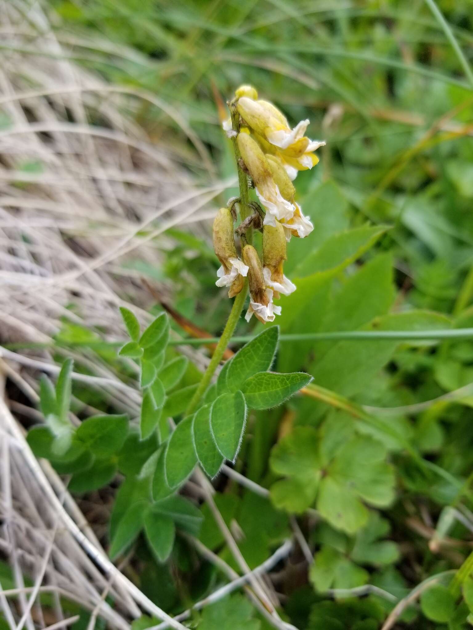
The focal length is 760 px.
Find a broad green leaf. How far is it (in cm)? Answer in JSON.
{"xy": [340, 251], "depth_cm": 23.2}
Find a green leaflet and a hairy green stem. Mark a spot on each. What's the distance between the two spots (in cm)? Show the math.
Green leaflet: at (205, 442), depth ≈ 17.3 cm
Hairy green stem: at (243, 292), depth ≈ 17.2 cm
Gap in the image plane ≈ 3.5 cm
Depth gap = 17.3 - 17.2 = 0.1 cm
Straight-line distance = √(gap in the image plane² + depth gap²) = √(3.5² + 0.1²) = 3.5 cm
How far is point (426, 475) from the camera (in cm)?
23.1
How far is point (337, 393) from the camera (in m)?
0.24
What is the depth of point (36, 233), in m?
0.28
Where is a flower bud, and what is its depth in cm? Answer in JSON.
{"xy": [264, 181], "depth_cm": 16.1}
